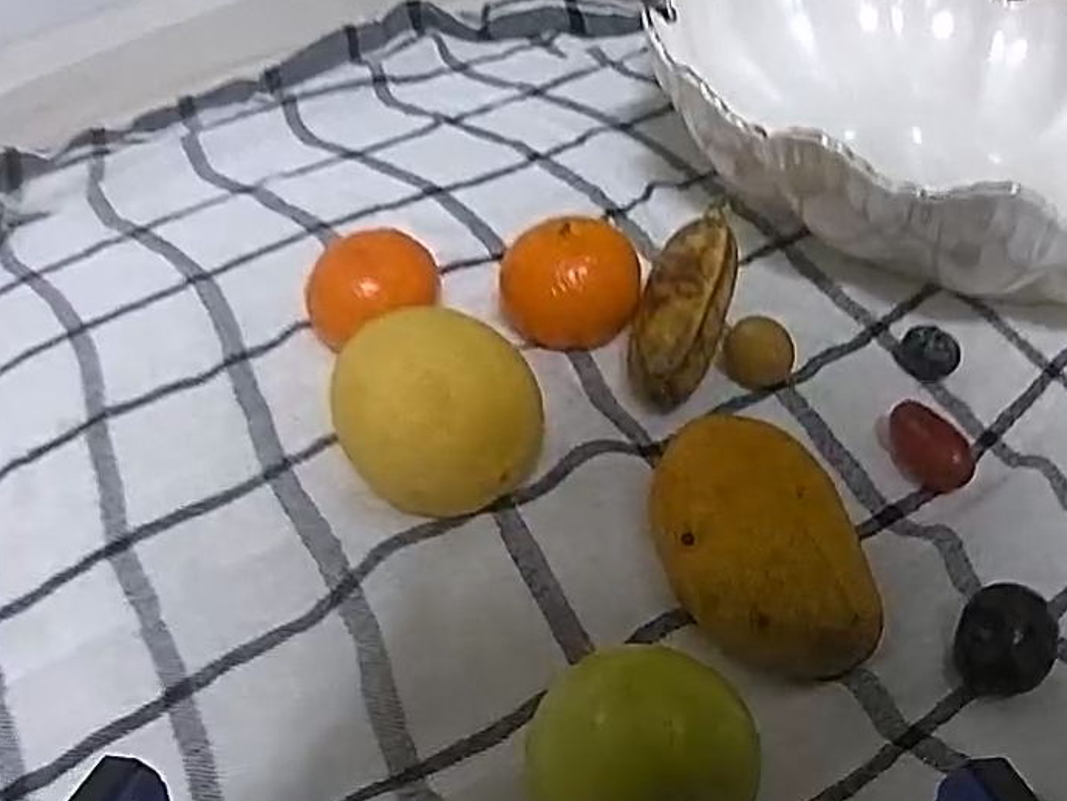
> Would a leftward swipe starting at the lemon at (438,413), as seen by the camera, head toward the green apple?
No.
> Counting items across the picture from one side, which side, right or left, should you count from for the green apple to be counted before the lemon?
Right.
> Would a gripper starting at the left edge of the image have less or more risk of hitting the white scalloped bowl at (970,141) than one at the right edge?
Less.
> If someone viewed this photo upside down, would the lemon look higher than the green apple to them?
No.
